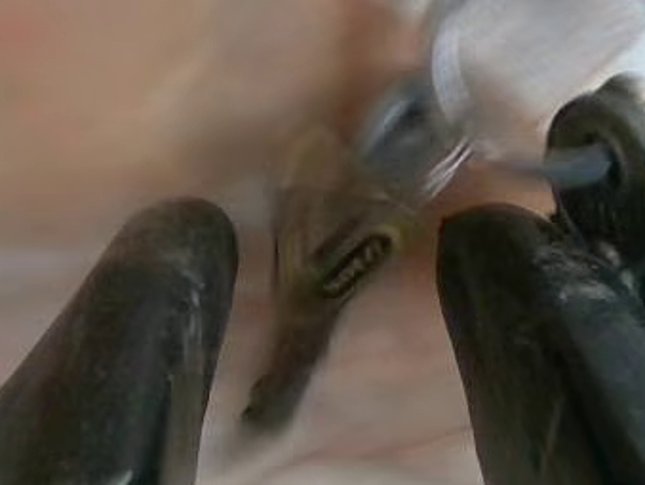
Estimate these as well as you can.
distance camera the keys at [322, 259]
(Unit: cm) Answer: 11.7
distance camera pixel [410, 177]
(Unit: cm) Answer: 10.4
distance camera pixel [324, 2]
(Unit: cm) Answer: 9.8
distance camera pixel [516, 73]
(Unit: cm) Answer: 9.7
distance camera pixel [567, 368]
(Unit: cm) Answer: 6.9
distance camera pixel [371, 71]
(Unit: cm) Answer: 10.0
